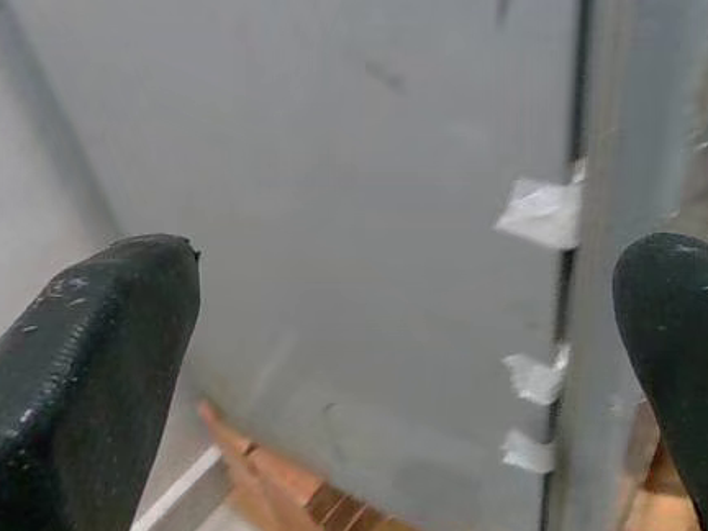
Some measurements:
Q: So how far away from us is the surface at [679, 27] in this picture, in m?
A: 0.216 meters.
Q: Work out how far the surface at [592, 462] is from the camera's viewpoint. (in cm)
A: 40.9 centimeters.
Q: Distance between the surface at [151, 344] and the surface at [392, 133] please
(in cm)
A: 25.3 centimeters.
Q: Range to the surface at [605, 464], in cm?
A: 40.5 centimeters.
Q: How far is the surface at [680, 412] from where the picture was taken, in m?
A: 0.084 meters.
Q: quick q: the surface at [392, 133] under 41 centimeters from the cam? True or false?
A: True.
